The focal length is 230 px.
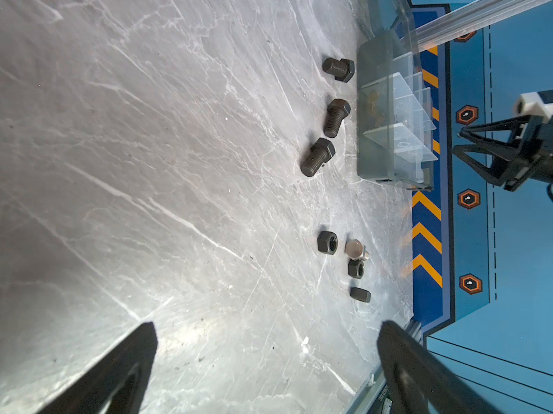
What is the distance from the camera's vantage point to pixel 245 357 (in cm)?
19.4

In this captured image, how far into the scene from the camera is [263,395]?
0.210m

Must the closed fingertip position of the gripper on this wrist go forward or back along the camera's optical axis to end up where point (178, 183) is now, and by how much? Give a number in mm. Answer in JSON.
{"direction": "forward", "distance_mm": 55}

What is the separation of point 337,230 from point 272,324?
0.471 feet

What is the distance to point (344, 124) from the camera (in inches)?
12.85

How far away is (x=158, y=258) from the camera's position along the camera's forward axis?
14.1cm

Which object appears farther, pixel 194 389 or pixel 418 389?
pixel 194 389

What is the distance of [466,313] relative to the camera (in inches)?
23.71

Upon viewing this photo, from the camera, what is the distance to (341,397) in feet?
1.046

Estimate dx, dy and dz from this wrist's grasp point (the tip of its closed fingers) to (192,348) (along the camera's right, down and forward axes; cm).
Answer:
(-5.4, 4.2, 6.4)

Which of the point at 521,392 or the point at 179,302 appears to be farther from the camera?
the point at 521,392

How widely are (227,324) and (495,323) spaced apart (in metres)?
0.695

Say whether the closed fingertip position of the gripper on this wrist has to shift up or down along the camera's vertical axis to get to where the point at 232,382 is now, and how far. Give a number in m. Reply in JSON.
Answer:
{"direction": "down", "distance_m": 0.079}

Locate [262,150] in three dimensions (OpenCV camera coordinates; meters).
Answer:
(-0.013, -0.048, 0.207)

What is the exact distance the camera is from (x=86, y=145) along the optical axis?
114mm

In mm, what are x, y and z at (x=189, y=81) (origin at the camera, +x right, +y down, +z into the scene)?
(-60, -80, 156)

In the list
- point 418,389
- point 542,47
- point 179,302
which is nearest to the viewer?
point 418,389

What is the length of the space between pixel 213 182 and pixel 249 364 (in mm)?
145

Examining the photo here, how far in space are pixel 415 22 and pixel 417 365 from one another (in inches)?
31.46

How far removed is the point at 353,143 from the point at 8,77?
13.48 inches

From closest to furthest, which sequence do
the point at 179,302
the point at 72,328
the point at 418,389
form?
the point at 418,389, the point at 72,328, the point at 179,302

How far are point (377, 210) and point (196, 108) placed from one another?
35.8 cm

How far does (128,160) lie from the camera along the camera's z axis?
0.129 meters

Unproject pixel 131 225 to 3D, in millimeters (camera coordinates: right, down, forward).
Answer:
(-83, 10, 130)

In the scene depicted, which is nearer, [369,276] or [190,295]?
[190,295]

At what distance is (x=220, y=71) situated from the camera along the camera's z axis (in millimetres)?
174

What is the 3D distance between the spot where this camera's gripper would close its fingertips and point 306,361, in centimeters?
20.0
